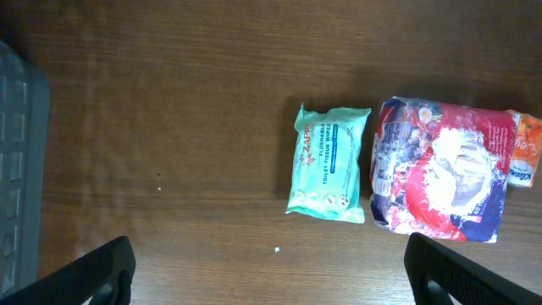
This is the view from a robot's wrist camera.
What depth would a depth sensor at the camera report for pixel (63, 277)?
2.6 inches.
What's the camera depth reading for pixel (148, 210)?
12.5 inches.
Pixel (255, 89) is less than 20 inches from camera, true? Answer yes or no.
Yes.
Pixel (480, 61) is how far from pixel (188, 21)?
13.6 inches.
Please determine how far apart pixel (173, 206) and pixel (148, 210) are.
1.1 inches.
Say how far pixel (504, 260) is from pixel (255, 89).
14.2 inches.
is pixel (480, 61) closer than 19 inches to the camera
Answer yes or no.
Yes.
